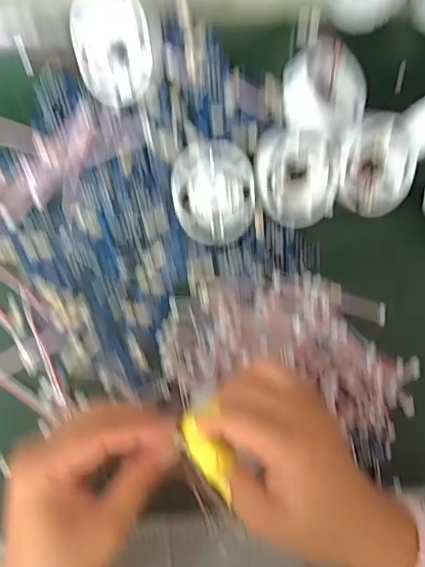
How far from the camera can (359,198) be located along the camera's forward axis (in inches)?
13.13

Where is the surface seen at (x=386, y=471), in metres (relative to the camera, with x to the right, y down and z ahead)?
(0.127, 0.137, 0.340)

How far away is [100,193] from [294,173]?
13.4 cm

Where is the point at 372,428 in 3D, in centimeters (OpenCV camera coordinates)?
(11.6, 10.6, 34.0)

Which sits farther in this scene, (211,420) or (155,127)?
(155,127)

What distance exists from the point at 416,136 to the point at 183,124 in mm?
158

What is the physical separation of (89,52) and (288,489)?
29.6cm

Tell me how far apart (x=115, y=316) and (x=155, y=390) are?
59mm

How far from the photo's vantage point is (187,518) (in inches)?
12.64

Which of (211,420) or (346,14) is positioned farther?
(346,14)

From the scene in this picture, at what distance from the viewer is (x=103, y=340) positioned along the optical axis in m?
0.329

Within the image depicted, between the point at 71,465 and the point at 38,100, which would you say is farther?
the point at 38,100

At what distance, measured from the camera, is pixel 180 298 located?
33.6 cm

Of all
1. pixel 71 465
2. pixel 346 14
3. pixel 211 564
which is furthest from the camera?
pixel 346 14

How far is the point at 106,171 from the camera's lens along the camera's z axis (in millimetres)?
334

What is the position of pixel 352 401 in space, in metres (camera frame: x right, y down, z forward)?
(0.101, 0.085, 0.339)

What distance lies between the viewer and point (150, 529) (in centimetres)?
31.8

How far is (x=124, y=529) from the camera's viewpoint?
9.53 inches

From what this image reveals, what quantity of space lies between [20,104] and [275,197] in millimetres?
189

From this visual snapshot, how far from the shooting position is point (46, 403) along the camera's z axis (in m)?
0.321

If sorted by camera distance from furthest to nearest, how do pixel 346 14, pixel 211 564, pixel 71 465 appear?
pixel 346 14, pixel 211 564, pixel 71 465

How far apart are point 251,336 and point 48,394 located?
145 mm

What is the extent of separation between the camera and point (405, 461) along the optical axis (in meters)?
0.440
